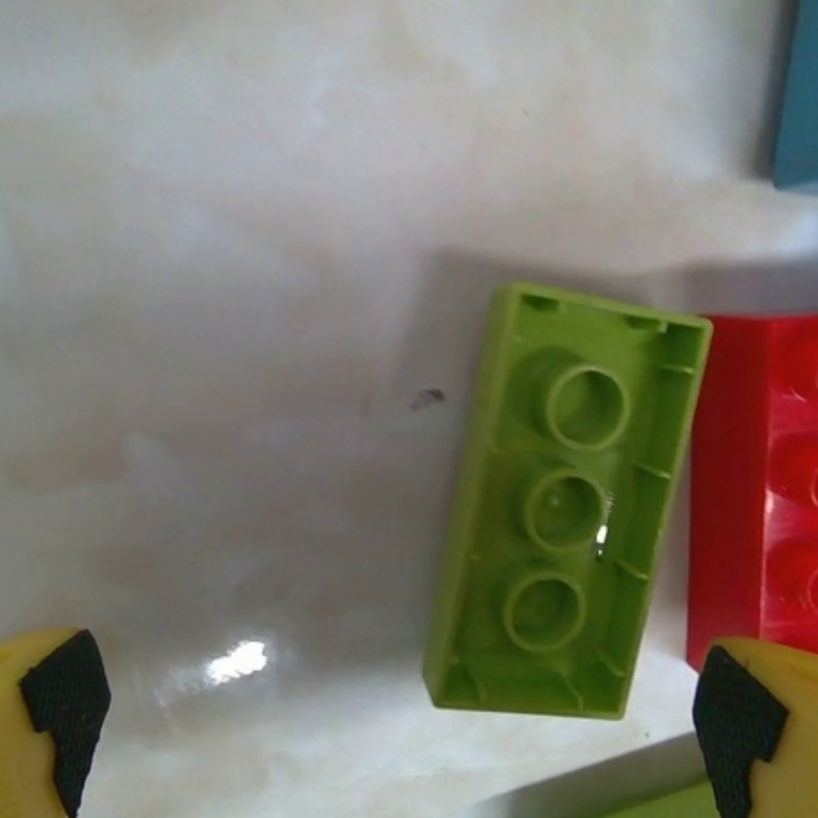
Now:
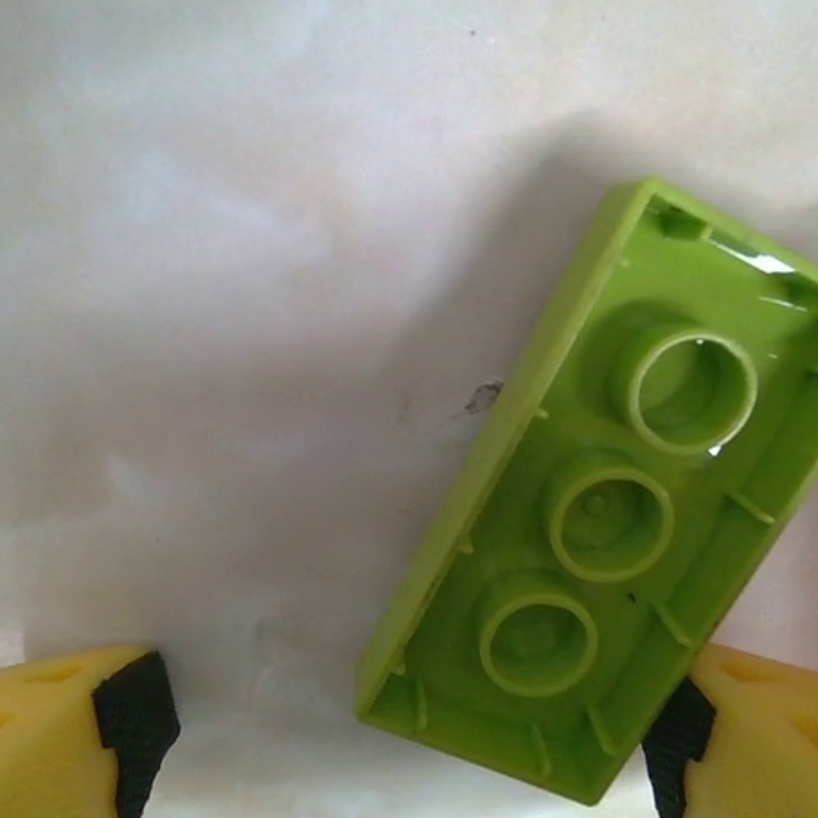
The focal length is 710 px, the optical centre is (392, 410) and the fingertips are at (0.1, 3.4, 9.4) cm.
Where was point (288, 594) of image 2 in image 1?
[267, 556]
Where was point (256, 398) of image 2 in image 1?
[255, 395]
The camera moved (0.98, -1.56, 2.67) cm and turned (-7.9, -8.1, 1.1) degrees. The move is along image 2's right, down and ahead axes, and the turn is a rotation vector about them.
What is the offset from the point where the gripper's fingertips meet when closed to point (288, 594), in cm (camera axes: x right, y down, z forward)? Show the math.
In image 1: (267, 556)
Lens distortion: small
Corrected for the turn = (267, 556) rotated by (7.9, 8.1, -1.1) degrees = (372, 456)
Shift in y = 456 - 594 = -138 px
Pixels from centre = 456 - 410 = 46 px
Depth = (focal length × move down - pixels from centre × move ahead) / shift = (710 × (-1.56) - 46 × 2.67) / (-138) = (-1107.6 - 122.82) / (-138) = -1230.42 / (-138) = 8.9 cm
Right of the camera = (x - centre x) × depth / focal length = (288 - 392) × 8.9 / 710 = -1.3 cm
Down from the camera = (y - centre y) × depth / focal length = (594 - 410) × 8.9 / 710 = 2.3 cm
Offset = (right, down, depth) - fingertips = (-1.3, 2.3, 8.9) - (0.1, 3.4, 9.4) = (-1.4, -1.1, -0.5) cm
Is that point where the fingertips would close? maybe
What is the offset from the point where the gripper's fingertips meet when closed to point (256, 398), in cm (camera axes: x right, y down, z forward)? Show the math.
In image 1: (255, 395)
Lens distortion: small
Corrected for the turn = (255, 395) rotated by (7.9, 8.1, -1.1) degrees = (355, 299)
Shift in x = 355 - 256 = 99 px
Pixels from centre = 355 - 392 = -37 px
Depth = (focal length × move right - pixels from centre × move ahead) / shift = (710 × 0.98 - (-37) × 2.67) / 99 = (695.8 - (-98.79)) / 99 = 794.59 / 99 = 8.0 cm
Right of the camera = (x - centre x) × depth / focal length = (256 - 392) × 8.0 / 710 = -1.5 cm
Down from the camera = (y - centre y) × depth / focal length = (398 - 410) × 8.0 / 710 = -0.1 cm
Offset = (right, down, depth) - fingertips = (-1.5, -0.1, 8.0) - (0.1, 3.4, 9.4) = (-1.6, -3.5, -1.4) cm
Is that point where the fingertips would close? no
